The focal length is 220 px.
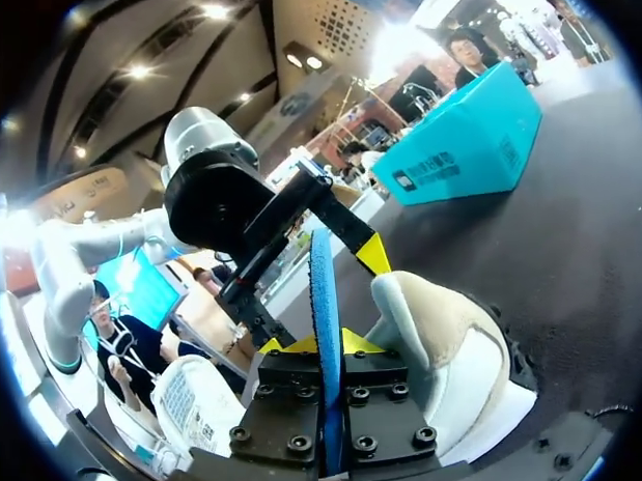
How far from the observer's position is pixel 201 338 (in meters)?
1.20

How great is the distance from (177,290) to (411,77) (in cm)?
648.4

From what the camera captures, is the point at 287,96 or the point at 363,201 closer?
the point at 363,201

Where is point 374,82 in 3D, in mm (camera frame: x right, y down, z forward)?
(1393, -4363, 4706)

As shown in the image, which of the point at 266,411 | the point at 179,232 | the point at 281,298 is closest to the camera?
the point at 266,411

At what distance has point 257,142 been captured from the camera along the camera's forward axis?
610.2 centimetres

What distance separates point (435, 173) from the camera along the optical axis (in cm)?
34.2

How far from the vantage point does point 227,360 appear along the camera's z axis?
1.23 meters

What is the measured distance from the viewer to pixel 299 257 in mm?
1314

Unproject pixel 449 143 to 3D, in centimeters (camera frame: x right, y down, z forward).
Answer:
(18.5, -14.5, 25.7)

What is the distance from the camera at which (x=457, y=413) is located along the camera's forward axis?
0.04 meters

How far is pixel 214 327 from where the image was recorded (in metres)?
3.32

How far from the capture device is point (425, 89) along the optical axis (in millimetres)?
4281

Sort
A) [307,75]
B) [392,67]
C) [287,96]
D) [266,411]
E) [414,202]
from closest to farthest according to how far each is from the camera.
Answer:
[266,411] → [414,202] → [392,67] → [307,75] → [287,96]

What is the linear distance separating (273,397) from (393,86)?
6.55 meters

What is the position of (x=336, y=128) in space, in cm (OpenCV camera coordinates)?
(42.8, -340.0, 596.3)

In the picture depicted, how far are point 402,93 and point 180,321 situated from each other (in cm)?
651.7

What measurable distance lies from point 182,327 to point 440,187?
5.194ft

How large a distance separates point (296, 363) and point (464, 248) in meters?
0.25

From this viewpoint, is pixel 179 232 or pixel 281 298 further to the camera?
pixel 281 298

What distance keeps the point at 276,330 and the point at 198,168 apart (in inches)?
5.03

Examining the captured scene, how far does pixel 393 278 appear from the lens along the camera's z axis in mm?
85

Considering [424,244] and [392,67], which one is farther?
[392,67]
